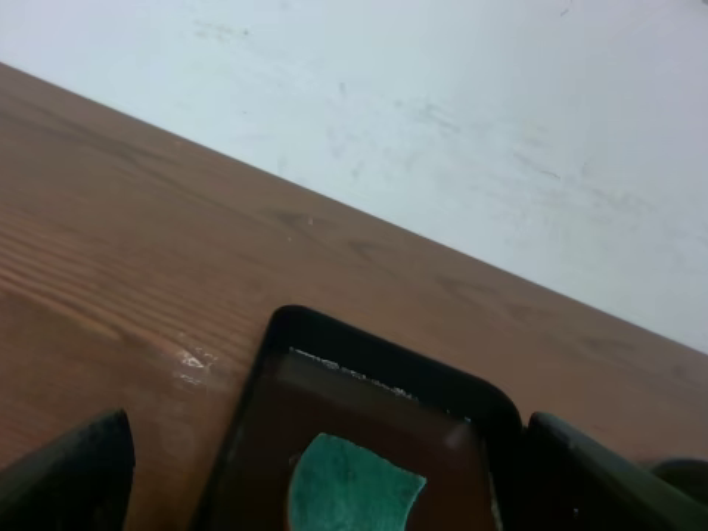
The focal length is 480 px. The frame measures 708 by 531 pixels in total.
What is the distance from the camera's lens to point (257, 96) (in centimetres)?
55.9

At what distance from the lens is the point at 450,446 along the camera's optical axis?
339 millimetres

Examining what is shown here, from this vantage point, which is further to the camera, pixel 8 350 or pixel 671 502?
pixel 8 350

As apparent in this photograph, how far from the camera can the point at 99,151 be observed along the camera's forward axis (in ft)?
1.568

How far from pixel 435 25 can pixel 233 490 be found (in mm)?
485

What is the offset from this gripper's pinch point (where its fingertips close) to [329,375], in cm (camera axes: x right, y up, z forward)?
(-1.2, -4.5, 25.0)

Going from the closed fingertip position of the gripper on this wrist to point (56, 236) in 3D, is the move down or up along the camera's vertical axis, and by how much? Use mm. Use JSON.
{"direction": "up", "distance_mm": 56}

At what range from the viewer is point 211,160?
0.566m

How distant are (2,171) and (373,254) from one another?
361 millimetres

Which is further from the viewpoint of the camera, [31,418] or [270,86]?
[270,86]

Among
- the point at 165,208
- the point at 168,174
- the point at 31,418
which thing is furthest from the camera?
the point at 168,174

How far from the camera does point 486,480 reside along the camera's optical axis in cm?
32.7

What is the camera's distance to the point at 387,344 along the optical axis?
345 mm

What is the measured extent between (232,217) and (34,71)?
0.329m

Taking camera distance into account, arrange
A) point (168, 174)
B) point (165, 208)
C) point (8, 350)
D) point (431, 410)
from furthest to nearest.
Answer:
point (168, 174) > point (165, 208) > point (431, 410) > point (8, 350)

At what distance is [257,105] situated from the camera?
0.564m

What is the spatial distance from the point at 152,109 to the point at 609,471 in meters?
0.614

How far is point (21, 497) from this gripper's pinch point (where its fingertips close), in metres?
0.052

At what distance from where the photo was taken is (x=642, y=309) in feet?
2.243

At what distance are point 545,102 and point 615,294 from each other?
293mm

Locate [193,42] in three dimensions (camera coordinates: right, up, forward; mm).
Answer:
(-181, 253, 531)

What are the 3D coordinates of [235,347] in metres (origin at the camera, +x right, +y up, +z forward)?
(-0.085, -0.059, 0.339)

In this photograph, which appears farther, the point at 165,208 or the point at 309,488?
the point at 165,208

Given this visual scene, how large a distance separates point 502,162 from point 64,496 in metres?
0.586

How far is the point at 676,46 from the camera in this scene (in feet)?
1.705

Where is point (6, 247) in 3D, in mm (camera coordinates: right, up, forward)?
(-245, 13, 322)

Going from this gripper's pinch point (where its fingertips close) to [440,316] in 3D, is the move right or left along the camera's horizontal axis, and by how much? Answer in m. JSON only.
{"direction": "right", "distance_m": 0.092}
